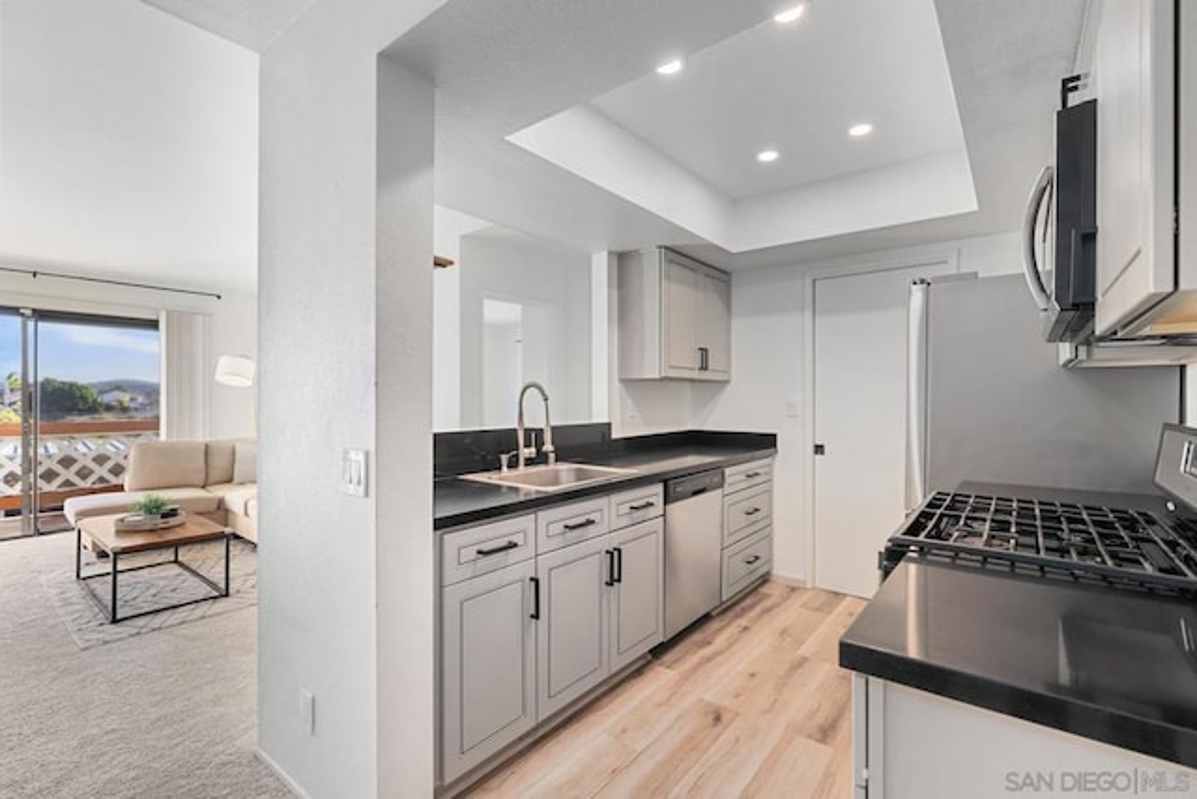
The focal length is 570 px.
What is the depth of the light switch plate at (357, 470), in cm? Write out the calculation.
Edges: (355, 449), (355, 496)
Actual size ≈ 12.4 cm
Apparent size = 496 - 449 = 47 px
Depth = focal length · actual size / apparent size = 570 · 12.4 / 47 = 150.4 cm
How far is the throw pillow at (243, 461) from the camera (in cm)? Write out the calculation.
Edges: (246, 439), (244, 483)
Actual size ≈ 41.3 cm
Apparent size = √((246 - 244)² + (483 - 439)²) = 44 px
Depth = focal length · actual size / apparent size = 570 · 41.3 / 44 = 535.0 cm
